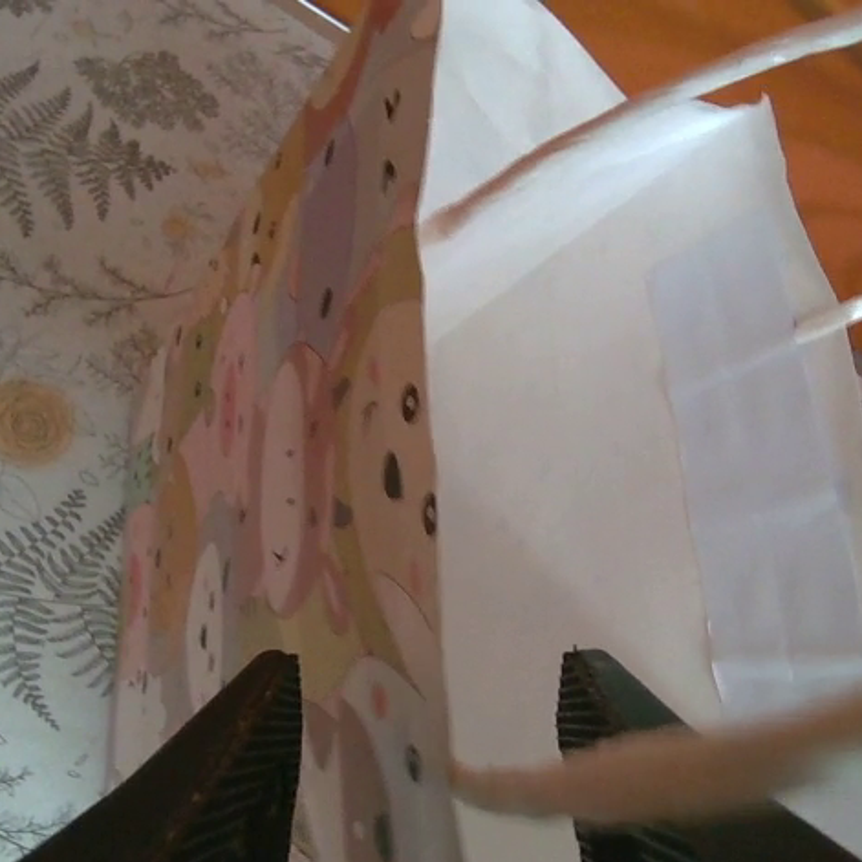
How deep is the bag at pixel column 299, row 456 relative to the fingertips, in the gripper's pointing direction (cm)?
Around 5.0 cm
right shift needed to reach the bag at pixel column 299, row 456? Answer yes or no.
No
